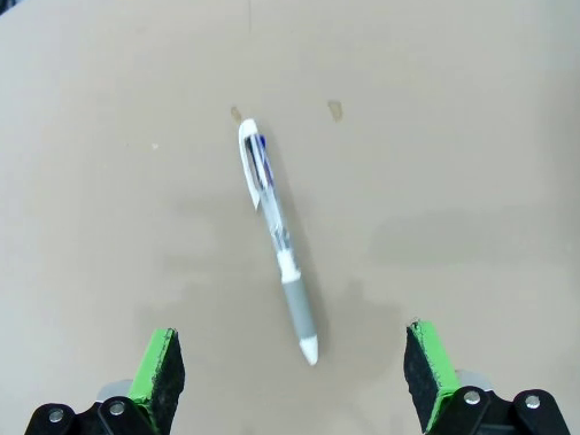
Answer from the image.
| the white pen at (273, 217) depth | 22.9 cm |
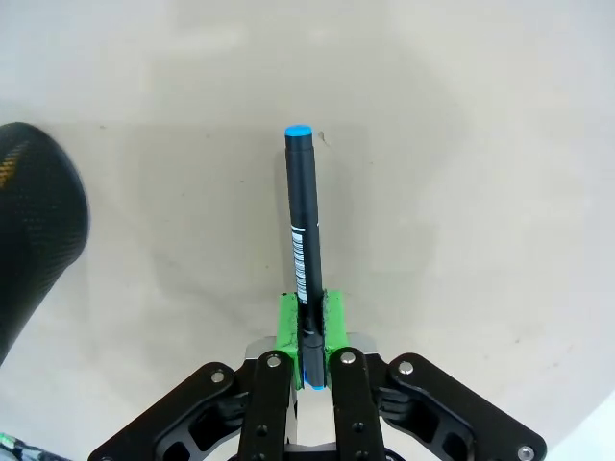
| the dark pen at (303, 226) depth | 12.3 cm |
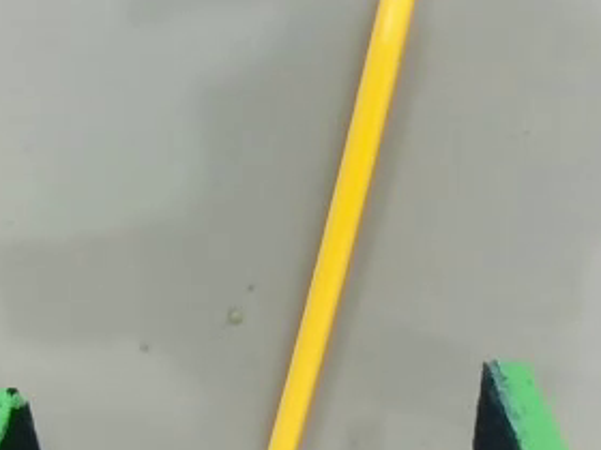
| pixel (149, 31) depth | 17.4 cm |
